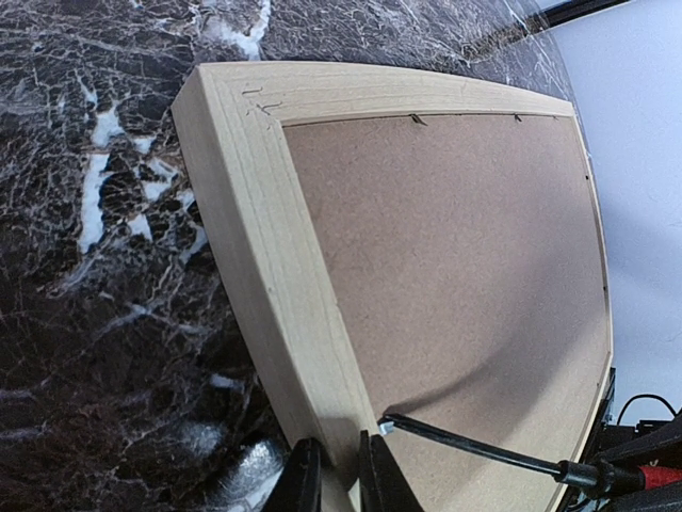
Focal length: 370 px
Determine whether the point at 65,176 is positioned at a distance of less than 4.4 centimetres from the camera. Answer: nope
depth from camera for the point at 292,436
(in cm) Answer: 10.0
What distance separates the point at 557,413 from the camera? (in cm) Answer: 23.3
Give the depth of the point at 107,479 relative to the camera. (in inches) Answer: 2.8
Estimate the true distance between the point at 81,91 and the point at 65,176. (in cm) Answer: 2.5
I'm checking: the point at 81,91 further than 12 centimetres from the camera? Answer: nope
